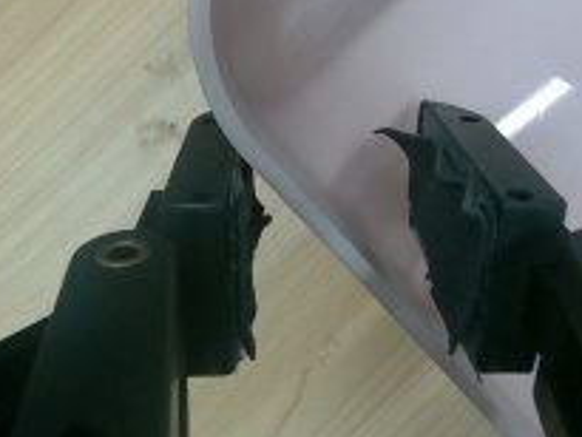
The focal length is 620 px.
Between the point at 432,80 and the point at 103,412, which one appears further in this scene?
the point at 432,80

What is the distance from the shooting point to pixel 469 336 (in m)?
0.09

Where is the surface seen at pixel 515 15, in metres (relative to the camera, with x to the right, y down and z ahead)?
(0.056, -0.051, 0.151)

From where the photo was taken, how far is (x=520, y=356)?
3.54 inches

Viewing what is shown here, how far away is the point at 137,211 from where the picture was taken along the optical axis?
0.28 metres

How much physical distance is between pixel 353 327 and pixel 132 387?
0.678 feet

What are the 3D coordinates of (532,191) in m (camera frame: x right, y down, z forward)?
(0.033, -0.004, 0.083)

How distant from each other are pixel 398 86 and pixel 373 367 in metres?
0.14

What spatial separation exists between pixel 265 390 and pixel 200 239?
190 millimetres

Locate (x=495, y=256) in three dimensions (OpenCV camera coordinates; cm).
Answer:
(2.8, 0.5, 8.4)

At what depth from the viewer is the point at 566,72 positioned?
0.15 meters

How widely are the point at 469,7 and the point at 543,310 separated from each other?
0.09 m

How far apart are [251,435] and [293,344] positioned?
0.135ft

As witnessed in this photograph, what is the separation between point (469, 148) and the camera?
0.313 ft

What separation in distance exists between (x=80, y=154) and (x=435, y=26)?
188mm

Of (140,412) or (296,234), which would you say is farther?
(296,234)

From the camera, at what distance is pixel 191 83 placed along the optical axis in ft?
0.91

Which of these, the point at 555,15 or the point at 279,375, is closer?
the point at 555,15

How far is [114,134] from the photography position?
280 mm

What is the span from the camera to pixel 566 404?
0.254 feet

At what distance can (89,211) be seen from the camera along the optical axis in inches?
10.99

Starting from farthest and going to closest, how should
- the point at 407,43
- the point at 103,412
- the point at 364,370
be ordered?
the point at 364,370, the point at 407,43, the point at 103,412

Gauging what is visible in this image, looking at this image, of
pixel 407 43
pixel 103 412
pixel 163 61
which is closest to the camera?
pixel 103 412
